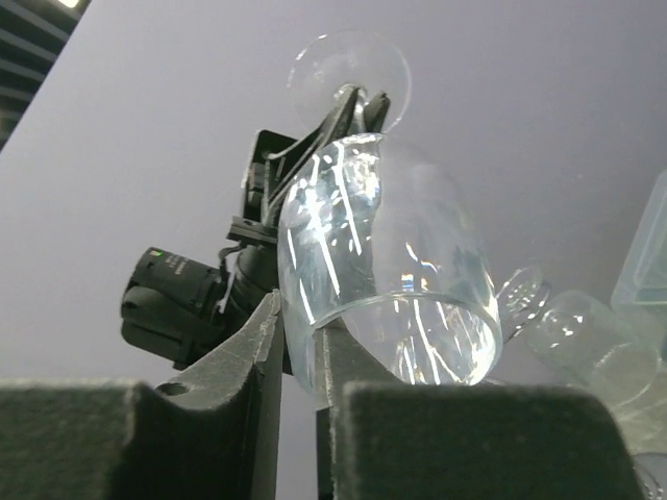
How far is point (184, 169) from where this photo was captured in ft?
2.064

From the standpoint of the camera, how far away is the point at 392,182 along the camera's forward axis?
0.154 meters

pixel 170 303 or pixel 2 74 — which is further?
pixel 2 74

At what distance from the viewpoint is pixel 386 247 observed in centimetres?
14.0

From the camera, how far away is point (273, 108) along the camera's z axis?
61.4cm

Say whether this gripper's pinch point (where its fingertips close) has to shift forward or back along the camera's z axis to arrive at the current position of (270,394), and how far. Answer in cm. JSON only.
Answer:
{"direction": "back", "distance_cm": 4.7}

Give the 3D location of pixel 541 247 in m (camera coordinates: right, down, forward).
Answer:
(0.307, -0.004, 0.677)

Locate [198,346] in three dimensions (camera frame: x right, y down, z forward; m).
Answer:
(-0.095, 0.068, 0.315)

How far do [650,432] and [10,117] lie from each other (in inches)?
141.56

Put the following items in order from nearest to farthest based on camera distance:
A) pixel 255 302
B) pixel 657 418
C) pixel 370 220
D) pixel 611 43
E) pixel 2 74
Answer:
1. pixel 370 220
2. pixel 255 302
3. pixel 657 418
4. pixel 611 43
5. pixel 2 74

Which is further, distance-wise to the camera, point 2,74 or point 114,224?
point 2,74

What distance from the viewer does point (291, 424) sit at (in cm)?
72.8

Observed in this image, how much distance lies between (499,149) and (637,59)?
0.214 metres

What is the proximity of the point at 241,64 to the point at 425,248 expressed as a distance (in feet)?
1.787

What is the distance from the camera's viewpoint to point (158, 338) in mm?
315

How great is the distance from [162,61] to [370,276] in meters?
0.583

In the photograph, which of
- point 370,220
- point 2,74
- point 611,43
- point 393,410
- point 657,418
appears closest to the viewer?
point 393,410

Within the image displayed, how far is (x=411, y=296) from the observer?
132 millimetres

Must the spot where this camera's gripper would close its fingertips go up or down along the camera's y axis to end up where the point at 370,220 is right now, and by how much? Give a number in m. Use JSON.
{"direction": "up", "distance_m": 0.028}

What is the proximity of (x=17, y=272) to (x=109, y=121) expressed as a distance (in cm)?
26.7

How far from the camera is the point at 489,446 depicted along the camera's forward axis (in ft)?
0.101

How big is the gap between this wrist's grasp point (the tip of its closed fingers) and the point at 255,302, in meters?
0.156

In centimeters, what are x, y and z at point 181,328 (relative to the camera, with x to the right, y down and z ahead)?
(-10.3, 5.3, 30.5)

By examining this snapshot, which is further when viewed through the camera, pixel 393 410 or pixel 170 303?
pixel 170 303

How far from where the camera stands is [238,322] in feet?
1.019

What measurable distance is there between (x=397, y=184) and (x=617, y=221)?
655 mm

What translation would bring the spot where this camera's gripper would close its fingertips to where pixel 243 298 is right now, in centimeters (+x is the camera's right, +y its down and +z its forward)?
(-5.0, 1.4, 15.2)
